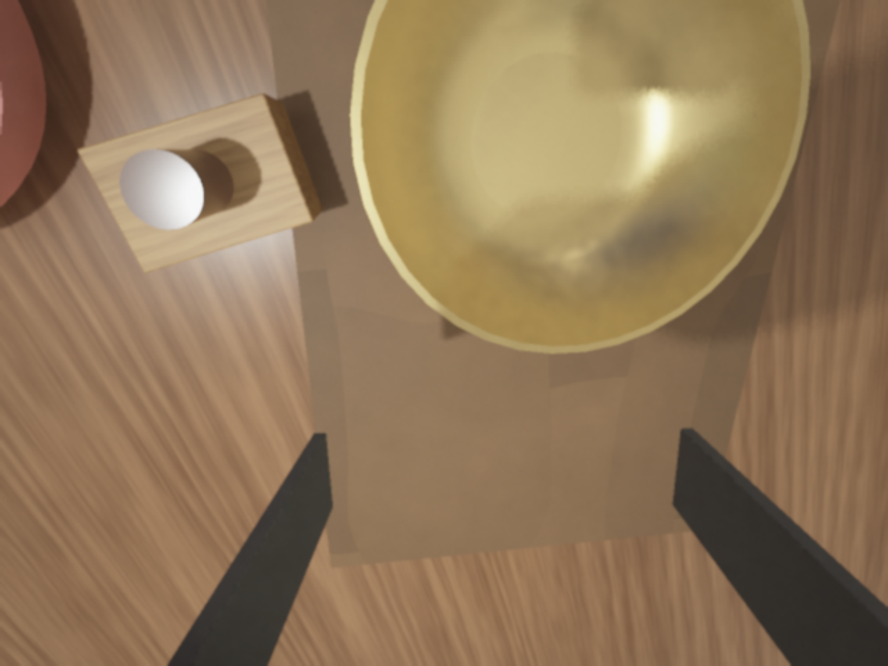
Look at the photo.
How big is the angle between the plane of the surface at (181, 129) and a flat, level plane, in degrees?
0°
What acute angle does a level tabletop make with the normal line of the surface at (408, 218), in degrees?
34°
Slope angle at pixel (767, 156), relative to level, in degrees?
69°
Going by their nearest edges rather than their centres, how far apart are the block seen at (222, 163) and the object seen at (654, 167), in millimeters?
24 mm
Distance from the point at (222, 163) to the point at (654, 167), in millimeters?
170 mm
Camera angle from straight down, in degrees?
22°
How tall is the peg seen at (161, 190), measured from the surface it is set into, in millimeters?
31 mm
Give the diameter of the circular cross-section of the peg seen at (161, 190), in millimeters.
21 mm
